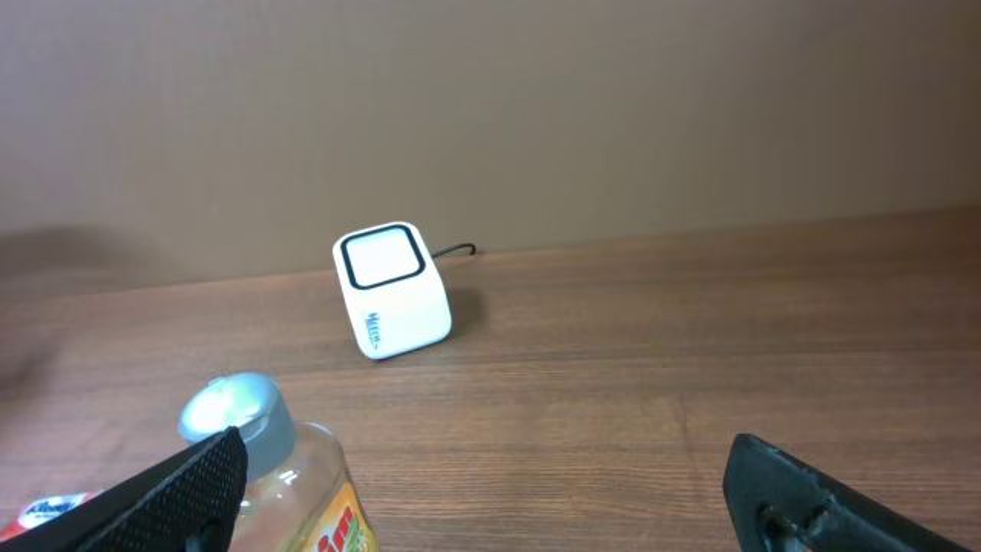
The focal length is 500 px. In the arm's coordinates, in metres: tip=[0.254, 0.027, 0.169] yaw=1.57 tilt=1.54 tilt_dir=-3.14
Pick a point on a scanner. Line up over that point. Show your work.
Scanner: at (393, 292)
Going straight down, the gripper lands: below the picture
Error right in the picture ≈ -0.106 m
Error up in the picture ≈ 0.326 m
Picture right, in the arm's axes = (cos(yaw), sin(yaw)) = (cos(1.57), sin(1.57)) = (0.001, 1.000)
Picture up, in the arm's axes = (-sin(yaw), cos(yaw)) = (-1.000, 0.001)
Move = error right × picture right + error up × picture up = -0.106 × (0.001, 1.000) + 0.326 × (-1.000, 0.001) = (-0.326, -0.106) m
New position = tip + move = (0.254, 0.027) + (-0.326, -0.106) = (-0.072, -0.079) m
Length of the move = √((-0.326)² + (-0.106)²) = 0.343 m
Lined up before moving (within 0.02 m)? 0.343 ≥ 0.02, so no
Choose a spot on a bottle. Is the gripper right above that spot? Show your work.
Bottle: at (284, 476)
Going straight down, the gripper lands: below the picture
Error right in the picture ≈ -0.078 m
Error up in the picture ≈ 0.051 m
Picture right, in the arm's axes = (cos(yaw), sin(yaw)) = (cos(1.57), sin(1.57)) = (0.001, 1.000)
Picture up, in the arm's axes = (-sin(yaw), cos(yaw)) = (-1.000, 0.001)
Move = error right × picture right + error up × picture up = -0.078 × (0.001, 1.000) + 0.051 × (-1.000, 0.001) = (-0.051, -0.078) m
New position = tip + move = (0.254, 0.027) + (-0.051, -0.078) = (0.203, -0.051) m
Length of the move = √((-0.051)² + (-0.078)²) = 0.093 m
Lined up (within 0.02 m)? 0.093 ≥ 0.02, so no
